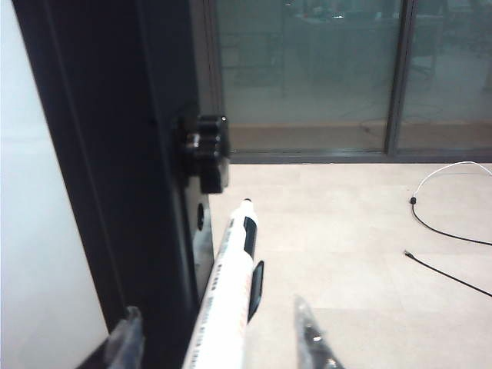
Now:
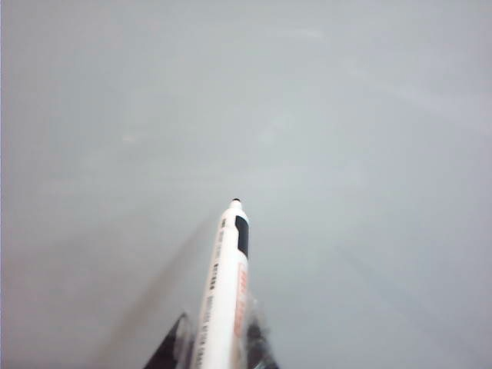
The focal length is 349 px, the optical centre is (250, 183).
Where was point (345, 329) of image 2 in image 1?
out of view
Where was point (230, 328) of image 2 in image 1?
moved
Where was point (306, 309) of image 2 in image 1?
out of view
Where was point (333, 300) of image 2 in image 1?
out of view
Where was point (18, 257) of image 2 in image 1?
out of view
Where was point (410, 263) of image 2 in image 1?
out of view
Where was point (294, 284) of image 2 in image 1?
out of view
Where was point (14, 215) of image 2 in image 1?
out of view
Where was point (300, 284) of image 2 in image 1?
out of view
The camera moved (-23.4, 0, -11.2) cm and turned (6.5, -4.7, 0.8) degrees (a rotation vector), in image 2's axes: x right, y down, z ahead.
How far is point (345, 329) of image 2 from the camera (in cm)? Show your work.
Match in image 1: out of view, so can't triangulate
Estimated depth ≈ 27.0 cm
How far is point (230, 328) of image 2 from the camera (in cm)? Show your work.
Match in image 1: it moved, so can't triangulate
Estimated depth ≈ 9.5 cm
